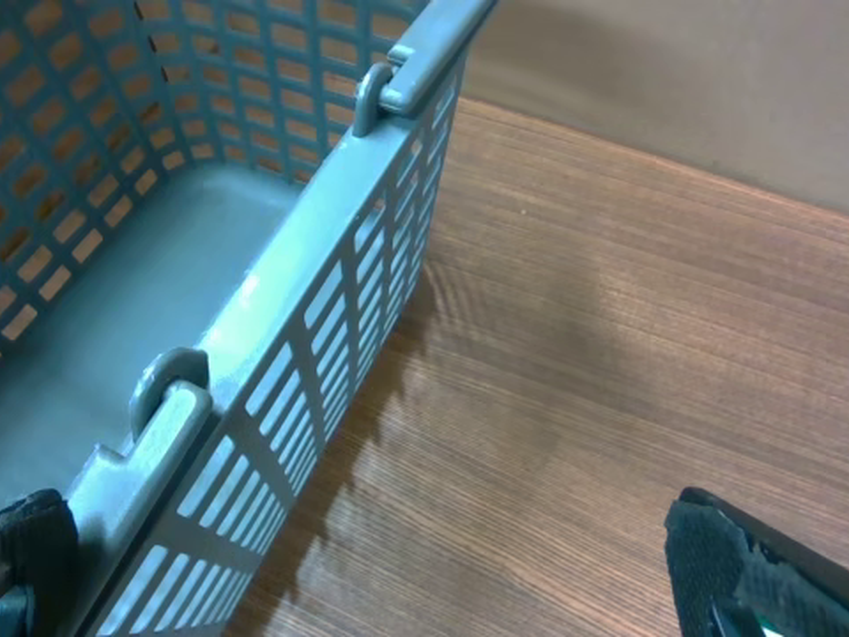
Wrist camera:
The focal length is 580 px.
**How far forward until the jaws are level with the grey plastic lattice basket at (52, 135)?
Options: 31.4 centimeters | 68.1 centimeters**
31.4 centimeters

**What horizontal-and-vertical displacement aligns the gripper with the grey plastic lattice basket?
Options: right 21.0 centimeters; up 1.7 centimeters | left 21.0 centimeters; up 1.7 centimeters**
left 21.0 centimeters; up 1.7 centimeters

